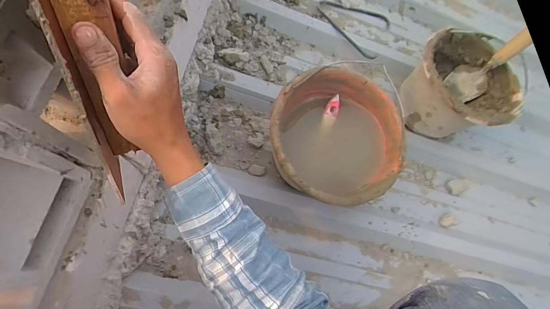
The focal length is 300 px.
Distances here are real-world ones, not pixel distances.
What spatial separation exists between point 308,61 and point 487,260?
619 millimetres

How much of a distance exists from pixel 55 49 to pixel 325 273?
0.569 m

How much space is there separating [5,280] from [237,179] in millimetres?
372

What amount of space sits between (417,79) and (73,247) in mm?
675

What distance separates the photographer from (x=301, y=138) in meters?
0.609

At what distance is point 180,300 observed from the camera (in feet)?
1.613

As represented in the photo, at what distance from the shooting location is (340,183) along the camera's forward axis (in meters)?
0.581

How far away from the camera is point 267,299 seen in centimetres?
31.2

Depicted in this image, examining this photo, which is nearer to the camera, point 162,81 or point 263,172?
point 162,81

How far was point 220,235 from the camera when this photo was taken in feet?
0.968

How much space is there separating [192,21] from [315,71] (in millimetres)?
241

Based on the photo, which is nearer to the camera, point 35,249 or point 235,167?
point 35,249

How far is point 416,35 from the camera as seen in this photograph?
2.785 ft

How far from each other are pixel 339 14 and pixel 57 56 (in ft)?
2.464

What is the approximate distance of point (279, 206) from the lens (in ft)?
2.000

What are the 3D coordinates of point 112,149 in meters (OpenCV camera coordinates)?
(-0.171, -0.005, 0.318)

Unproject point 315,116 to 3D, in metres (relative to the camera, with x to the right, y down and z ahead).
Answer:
(0.079, -0.074, 0.591)

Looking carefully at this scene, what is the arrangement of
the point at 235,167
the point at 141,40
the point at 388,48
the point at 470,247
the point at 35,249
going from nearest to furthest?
the point at 141,40, the point at 35,249, the point at 235,167, the point at 470,247, the point at 388,48

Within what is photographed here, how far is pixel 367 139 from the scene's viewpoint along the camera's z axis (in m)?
0.568

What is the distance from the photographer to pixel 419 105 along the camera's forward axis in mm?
664

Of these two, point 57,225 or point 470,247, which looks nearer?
point 57,225

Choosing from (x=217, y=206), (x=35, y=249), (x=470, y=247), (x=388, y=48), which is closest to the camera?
(x=217, y=206)

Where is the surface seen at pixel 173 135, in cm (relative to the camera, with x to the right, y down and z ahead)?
(-9.1, -1.7, 27.0)
